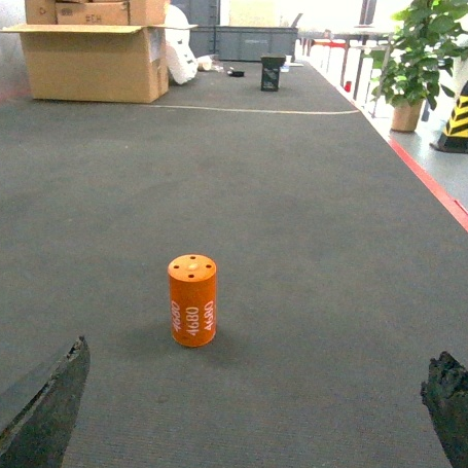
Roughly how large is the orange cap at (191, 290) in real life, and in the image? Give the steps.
Actual size ~ 9.1 cm
Opposite edges: (191, 254), (191, 347)
Size in pixels = 347 - 254 = 93 px
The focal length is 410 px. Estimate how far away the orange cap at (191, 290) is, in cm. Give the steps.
Depth = focal length * actual size / size in pixels = 410 * 9.1 / 93 = 40.1 cm
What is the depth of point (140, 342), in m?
0.410
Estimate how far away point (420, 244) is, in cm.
59.4
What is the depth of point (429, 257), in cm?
56.1
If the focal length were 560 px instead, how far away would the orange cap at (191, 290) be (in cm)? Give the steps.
Depth = focal length * actual size / size in pixels = 560 * 9.1 / 93 = 54.8 cm
